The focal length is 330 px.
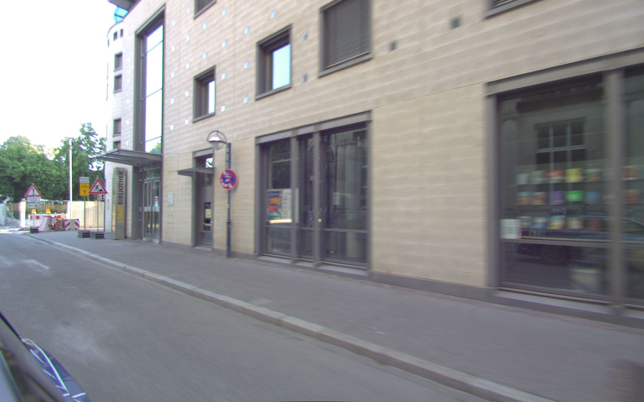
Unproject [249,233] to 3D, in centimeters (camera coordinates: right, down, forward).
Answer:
(-189, 93, 935)

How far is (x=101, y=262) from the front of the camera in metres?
10.0

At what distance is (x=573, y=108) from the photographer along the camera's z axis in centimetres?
599

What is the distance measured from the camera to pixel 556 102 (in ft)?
19.6

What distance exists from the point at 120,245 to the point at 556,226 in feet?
48.5

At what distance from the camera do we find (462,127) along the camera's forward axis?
18.1 ft

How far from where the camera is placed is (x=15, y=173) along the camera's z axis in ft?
149

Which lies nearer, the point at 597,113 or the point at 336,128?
the point at 597,113

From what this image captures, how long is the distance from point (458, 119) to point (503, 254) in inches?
88.6

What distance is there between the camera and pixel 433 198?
583cm

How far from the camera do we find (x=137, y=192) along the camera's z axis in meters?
15.6

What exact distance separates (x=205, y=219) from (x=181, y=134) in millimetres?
3308

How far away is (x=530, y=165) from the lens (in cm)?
531

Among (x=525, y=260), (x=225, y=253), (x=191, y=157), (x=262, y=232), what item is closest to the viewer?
(x=525, y=260)

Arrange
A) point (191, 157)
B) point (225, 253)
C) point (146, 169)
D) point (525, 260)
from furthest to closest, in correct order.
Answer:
point (146, 169), point (191, 157), point (225, 253), point (525, 260)

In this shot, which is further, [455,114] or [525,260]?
[455,114]

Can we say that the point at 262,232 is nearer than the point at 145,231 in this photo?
Yes

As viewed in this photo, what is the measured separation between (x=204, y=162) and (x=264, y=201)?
3.95 metres

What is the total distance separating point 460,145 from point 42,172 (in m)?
57.8

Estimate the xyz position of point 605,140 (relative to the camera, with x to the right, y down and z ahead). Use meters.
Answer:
(6.11, -1.22, 7.09)

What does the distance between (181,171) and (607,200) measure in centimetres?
1182

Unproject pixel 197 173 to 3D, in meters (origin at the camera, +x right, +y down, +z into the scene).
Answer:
(-4.20, -0.91, 11.76)

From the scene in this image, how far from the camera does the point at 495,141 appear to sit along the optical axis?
5232 mm
